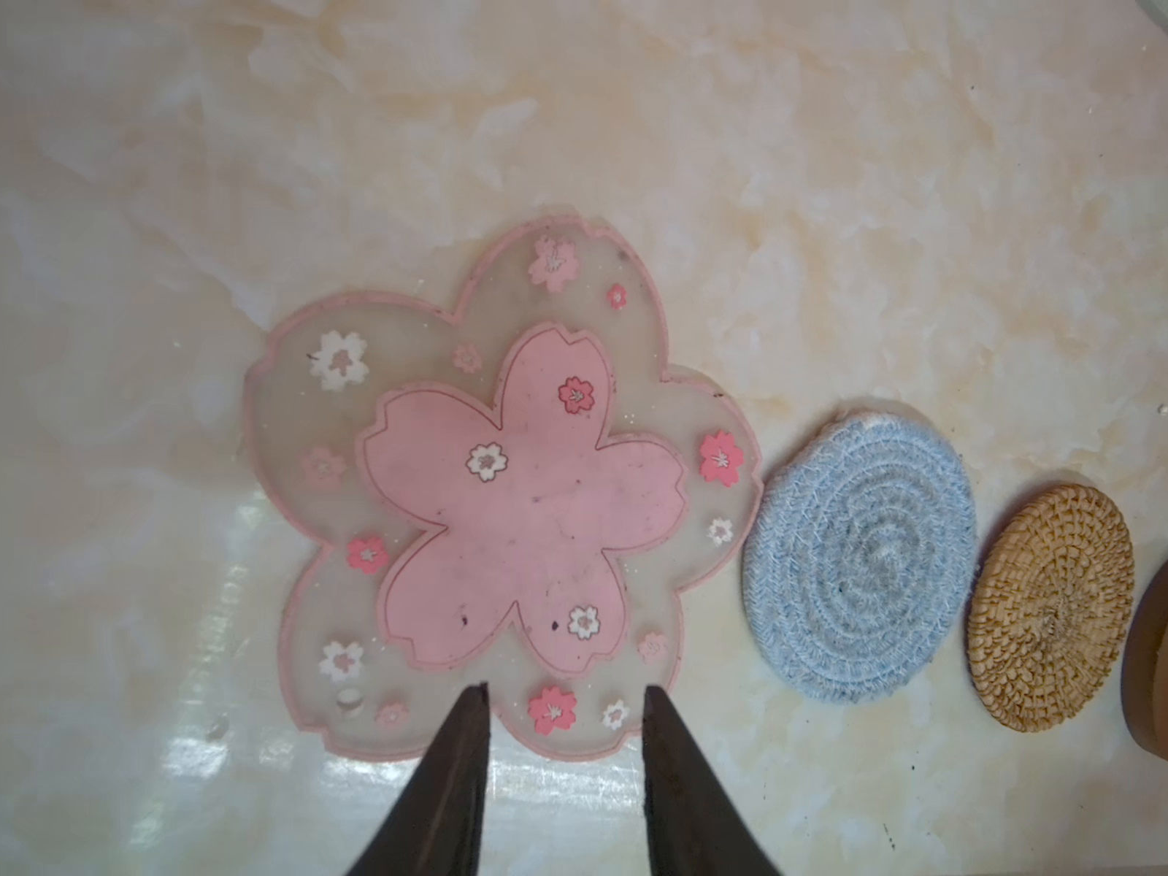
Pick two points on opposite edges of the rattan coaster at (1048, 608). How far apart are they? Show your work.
Physical size ≈ 10.6 cm
Edge pixels: (1014, 729), (1087, 487)
Size in the image = √((1087 - 1014)² + (729 - 487)²) = 253 px
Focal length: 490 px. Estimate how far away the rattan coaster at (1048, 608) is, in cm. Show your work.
Distance from the camera = focal length × physical size / size in the image = 490 × 10.6 / 253 = 20.5 cm
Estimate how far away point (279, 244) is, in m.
0.121
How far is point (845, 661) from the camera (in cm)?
18.4
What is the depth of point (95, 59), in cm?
10.7
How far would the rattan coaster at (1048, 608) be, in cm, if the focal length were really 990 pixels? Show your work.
Distance from the camera = focal length × physical size / size in the image = 990 × 10.6 / 253 = 41.5 cm
